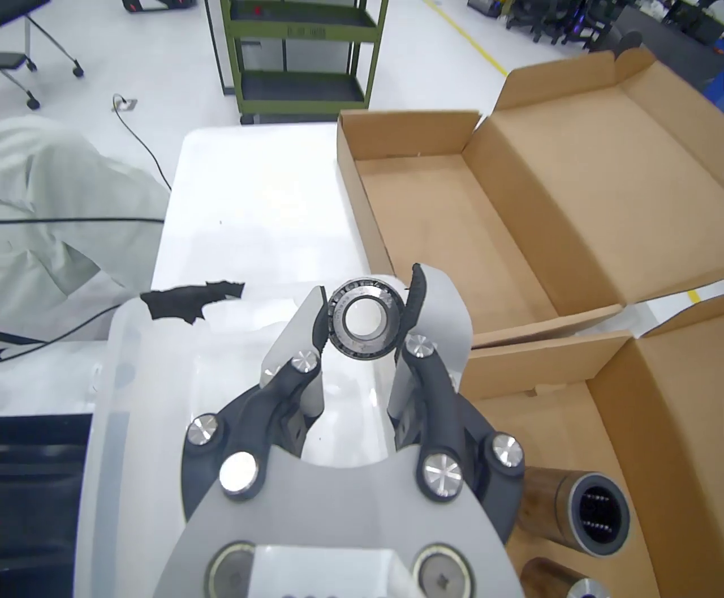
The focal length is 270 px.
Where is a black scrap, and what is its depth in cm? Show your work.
Pixel: (193, 301)
Edge pixels: (149, 311), (240, 297)
Span in the image = sqrt((240 - 149)^2 + (311 - 297)^2) = 92 px
Actual span ≈ 6.1 cm
Distance from the camera = focal length * actual span / span in the image = 270 * 6.1 / 92 = 17.9 cm
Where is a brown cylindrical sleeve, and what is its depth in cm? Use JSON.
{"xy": [589, 513], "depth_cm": 16.0}
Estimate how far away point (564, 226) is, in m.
0.278
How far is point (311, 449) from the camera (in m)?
0.219
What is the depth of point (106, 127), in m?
1.216
